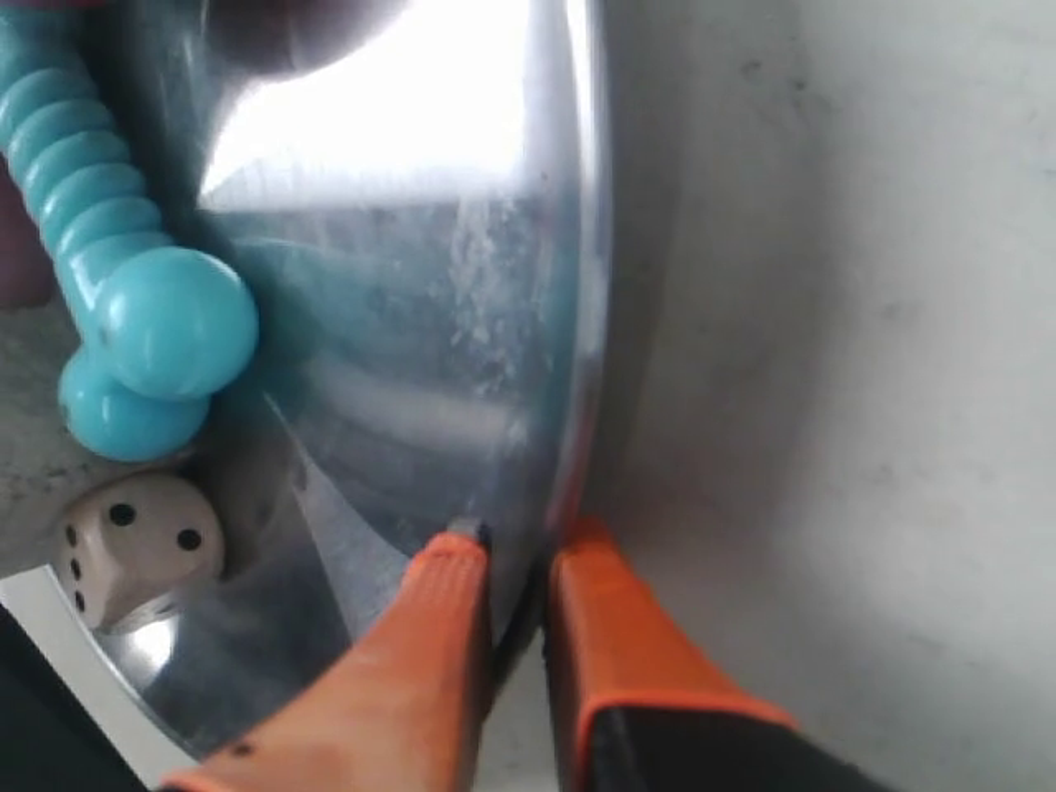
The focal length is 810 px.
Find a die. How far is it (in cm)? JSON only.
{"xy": [141, 543], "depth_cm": 18.1}
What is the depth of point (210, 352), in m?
0.155
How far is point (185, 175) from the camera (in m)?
0.178
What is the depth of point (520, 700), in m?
0.149
